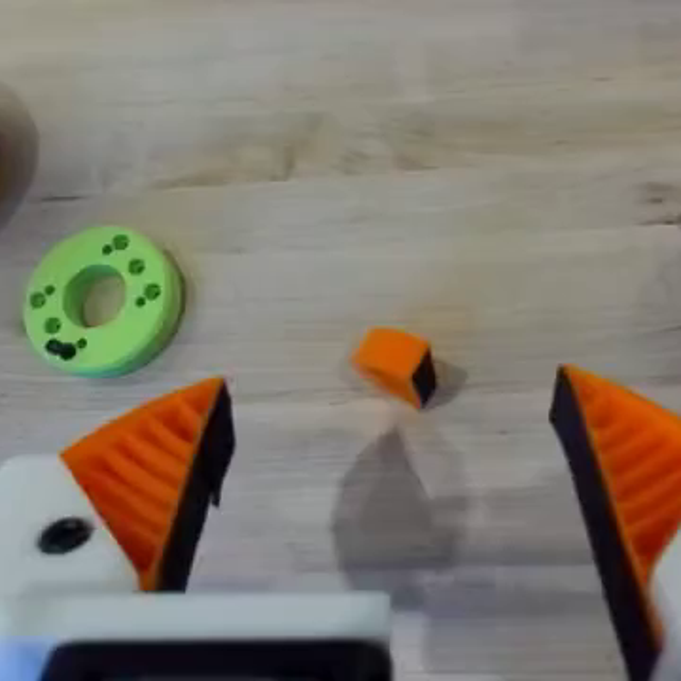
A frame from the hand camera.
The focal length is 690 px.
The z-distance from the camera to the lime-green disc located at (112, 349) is 15 inches.
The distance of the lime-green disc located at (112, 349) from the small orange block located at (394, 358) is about 7 inches.
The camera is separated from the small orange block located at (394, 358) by 12 inches.
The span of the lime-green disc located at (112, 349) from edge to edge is 4 inches.
